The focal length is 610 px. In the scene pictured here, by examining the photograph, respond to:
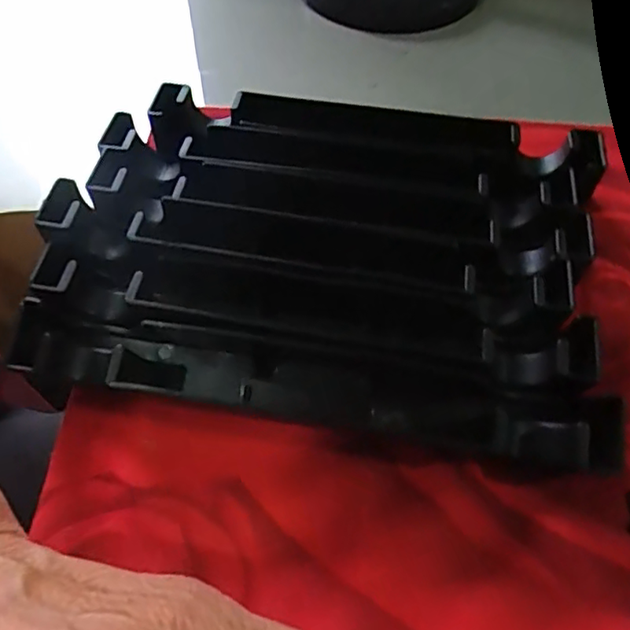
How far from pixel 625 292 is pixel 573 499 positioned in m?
0.097

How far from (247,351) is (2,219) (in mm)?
449

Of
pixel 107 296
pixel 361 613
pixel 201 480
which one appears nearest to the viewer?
pixel 361 613

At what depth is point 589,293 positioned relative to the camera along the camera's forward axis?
0.259 m

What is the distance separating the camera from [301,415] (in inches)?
8.64

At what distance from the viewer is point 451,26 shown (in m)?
1.580

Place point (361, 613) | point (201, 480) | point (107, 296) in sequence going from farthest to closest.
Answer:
point (107, 296) > point (201, 480) > point (361, 613)

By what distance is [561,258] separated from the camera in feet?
0.754

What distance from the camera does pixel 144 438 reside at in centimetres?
21.3

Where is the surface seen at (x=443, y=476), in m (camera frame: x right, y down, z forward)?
(0.044, 0.055, 0.210)

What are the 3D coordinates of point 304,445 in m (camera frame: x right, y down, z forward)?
(-0.004, 0.046, 0.214)

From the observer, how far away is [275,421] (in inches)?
8.61

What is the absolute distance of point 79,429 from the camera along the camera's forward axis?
0.215m

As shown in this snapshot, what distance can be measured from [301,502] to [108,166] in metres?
0.152

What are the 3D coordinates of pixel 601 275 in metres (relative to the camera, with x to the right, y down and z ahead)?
(0.123, -0.017, 0.264)

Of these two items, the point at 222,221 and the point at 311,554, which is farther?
the point at 222,221

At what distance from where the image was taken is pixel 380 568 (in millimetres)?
190

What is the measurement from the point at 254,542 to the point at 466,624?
0.227 ft

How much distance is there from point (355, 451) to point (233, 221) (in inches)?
3.79

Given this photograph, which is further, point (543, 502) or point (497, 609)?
point (543, 502)

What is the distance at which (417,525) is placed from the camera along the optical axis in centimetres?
19.9

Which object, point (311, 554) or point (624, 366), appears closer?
point (311, 554)

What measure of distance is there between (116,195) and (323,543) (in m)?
0.154
